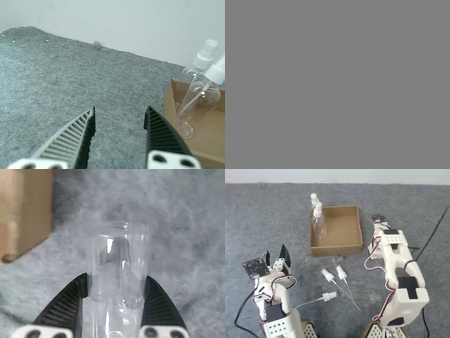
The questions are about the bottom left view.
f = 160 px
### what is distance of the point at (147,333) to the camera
0.077 m

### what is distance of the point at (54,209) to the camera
0.121 m

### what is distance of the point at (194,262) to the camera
0.132 m

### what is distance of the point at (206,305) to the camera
0.144 m

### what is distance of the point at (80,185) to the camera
0.116 m

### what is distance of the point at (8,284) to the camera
0.137 m

